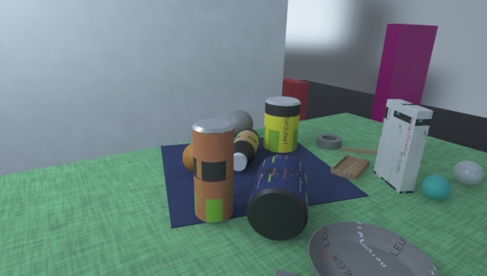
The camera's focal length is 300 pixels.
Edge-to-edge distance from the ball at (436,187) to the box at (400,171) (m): 0.01 m
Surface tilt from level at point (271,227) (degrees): 90°
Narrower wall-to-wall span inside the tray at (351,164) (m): 0.04 m
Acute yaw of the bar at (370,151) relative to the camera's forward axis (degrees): 78°
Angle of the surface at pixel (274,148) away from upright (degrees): 0°
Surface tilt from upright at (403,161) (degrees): 1°
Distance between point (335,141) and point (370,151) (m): 0.08 m
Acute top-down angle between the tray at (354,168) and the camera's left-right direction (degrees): 53°
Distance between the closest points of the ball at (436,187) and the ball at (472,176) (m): 0.06 m
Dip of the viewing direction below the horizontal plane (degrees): 20°
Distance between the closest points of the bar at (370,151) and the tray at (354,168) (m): 0.05 m
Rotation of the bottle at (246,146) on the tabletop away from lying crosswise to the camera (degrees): 81°
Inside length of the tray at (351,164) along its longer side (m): 0.08 m
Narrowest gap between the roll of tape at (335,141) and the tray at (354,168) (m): 0.05 m
